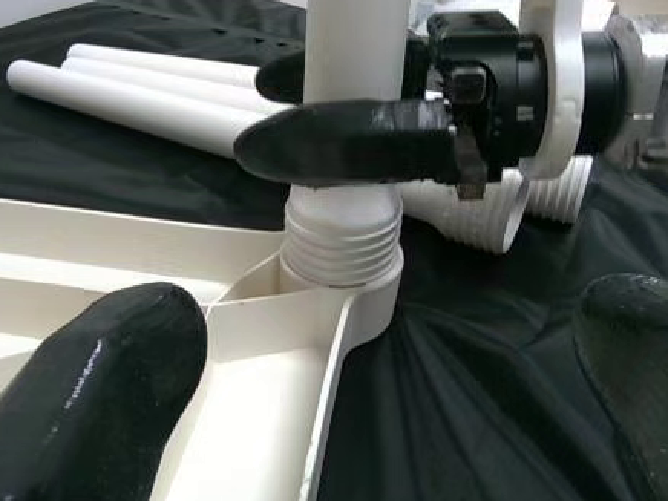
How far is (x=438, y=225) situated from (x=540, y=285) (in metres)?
0.06

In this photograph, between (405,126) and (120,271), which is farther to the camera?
(120,271)

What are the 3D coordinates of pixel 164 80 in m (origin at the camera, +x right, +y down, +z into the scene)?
(-0.115, -0.116, 0.427)

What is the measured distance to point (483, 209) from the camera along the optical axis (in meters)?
0.31

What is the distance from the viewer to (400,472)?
0.22 metres

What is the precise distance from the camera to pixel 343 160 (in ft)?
0.69

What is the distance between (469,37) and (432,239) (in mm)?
139

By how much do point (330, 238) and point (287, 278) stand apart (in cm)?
3.2

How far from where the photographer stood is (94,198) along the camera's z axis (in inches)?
14.61

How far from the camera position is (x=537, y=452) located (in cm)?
22.5

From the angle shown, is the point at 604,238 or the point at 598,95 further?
the point at 604,238

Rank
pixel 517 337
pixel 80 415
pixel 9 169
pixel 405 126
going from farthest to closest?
pixel 9 169 > pixel 517 337 > pixel 405 126 > pixel 80 415

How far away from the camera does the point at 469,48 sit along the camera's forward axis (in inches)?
8.76

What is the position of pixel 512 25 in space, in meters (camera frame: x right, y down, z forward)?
(0.066, -0.083, 0.232)

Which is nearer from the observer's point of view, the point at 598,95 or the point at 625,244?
the point at 598,95

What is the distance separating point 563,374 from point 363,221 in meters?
0.11

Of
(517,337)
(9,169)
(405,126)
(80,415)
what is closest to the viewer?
(80,415)

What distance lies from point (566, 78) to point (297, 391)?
0.15 meters

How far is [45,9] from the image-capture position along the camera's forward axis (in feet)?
2.33

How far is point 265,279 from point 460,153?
10.2 centimetres

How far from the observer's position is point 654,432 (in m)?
0.08

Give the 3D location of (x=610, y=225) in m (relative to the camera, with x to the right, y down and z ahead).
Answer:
(0.166, -0.015, 0.372)

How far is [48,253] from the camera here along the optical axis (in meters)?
0.32
